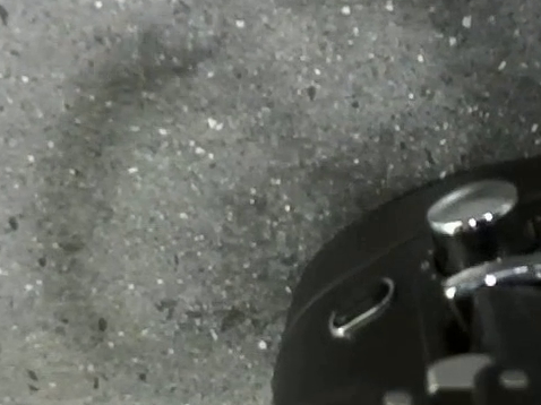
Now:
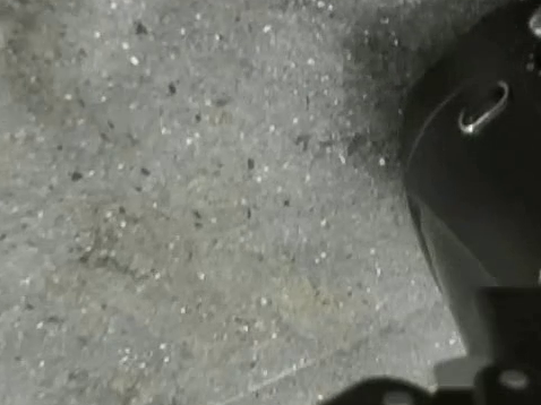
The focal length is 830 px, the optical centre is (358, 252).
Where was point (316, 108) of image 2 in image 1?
[186, 270]
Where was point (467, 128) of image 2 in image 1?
[338, 330]
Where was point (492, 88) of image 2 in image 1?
[376, 285]
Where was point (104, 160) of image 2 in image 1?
out of view
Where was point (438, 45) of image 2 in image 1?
[340, 219]
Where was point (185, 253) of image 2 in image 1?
out of view
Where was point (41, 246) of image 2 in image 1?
out of view
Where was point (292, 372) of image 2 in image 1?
out of view
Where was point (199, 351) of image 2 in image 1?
out of view
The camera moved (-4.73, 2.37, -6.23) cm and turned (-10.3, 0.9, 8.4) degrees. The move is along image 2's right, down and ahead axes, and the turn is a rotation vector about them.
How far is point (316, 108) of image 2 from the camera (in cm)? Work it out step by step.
In image 1: (186, 270)
Lens distortion: small
Corrected for the turn = (186, 270) rotated by (10.3, -0.9, -8.4) degrees = (164, 146)
Disparity in x = 164 - 316 = -152 px
Pixels from centre = 164 - 358 = -194 px
Depth = (focal length × move right - pixels from centre × move ahead) / disparity = (830 × (-4.73) - (-194) × (-6.23)) / (-152) = (-3925.9 - 1208.62) / (-152) = -5134.52 / (-152) = 33.8 cm
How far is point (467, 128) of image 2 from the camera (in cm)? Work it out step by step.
In image 1: (338, 330)
Lens distortion: small
Corrected for the turn = (338, 330) rotated by (10.3, -0.9, -8.4) degrees = (326, 184)
Disparity in x = 326 - 467 = -141 px
Pixels from centre = 326 - 358 = -32 px
Depth = (focal length × move right - pixels from centre × move ahead) / disparity = (830 × (-4.73) - (-32) × (-6.23)) / (-141) = (-3925.9 - 199.36) / (-141) = -4125.26 / (-141) = 29.3 cm
